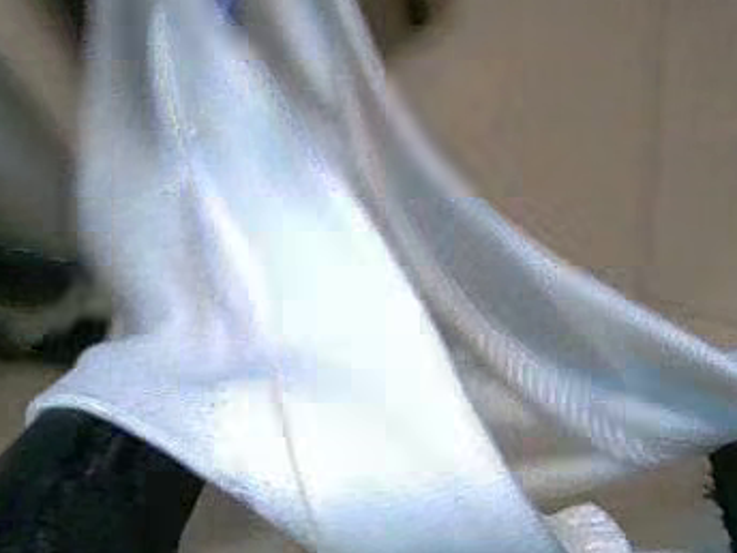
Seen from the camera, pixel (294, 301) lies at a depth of 8.9 centimeters.
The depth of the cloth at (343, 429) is 7.7 centimeters.
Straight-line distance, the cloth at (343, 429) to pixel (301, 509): 0.8 centimeters.
